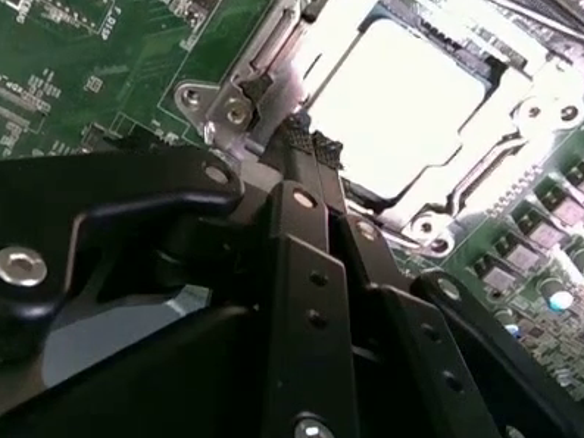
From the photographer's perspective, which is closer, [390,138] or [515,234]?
[390,138]

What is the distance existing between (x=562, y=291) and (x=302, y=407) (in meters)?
0.16

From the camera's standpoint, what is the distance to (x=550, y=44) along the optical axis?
161mm

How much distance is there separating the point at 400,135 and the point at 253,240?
7.2 cm

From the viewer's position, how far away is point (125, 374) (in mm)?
69

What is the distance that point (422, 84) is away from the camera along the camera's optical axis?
6.22 inches

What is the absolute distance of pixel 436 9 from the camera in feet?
0.50

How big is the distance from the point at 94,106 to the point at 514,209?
0.13 meters

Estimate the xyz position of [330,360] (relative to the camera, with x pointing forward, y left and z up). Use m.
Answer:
(0.077, -0.005, -0.018)

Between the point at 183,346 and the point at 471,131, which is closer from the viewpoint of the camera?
the point at 183,346

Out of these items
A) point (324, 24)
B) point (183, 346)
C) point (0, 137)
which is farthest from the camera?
point (0, 137)

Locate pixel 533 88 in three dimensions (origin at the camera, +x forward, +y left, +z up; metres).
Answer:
(0.165, -0.067, 0.036)

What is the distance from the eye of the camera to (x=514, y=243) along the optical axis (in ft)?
0.63

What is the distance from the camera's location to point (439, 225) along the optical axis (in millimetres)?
186

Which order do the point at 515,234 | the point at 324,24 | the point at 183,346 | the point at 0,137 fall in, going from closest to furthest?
the point at 183,346
the point at 324,24
the point at 0,137
the point at 515,234

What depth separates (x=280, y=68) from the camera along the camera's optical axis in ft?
0.51

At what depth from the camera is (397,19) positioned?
0.494 ft

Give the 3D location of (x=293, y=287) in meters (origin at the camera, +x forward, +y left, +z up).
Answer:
(0.088, 0.000, -0.010)

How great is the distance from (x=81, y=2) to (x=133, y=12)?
14 millimetres

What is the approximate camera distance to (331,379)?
0.242ft

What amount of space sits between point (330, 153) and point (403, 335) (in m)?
0.07

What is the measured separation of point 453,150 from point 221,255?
9.0 cm

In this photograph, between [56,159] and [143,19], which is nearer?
[56,159]
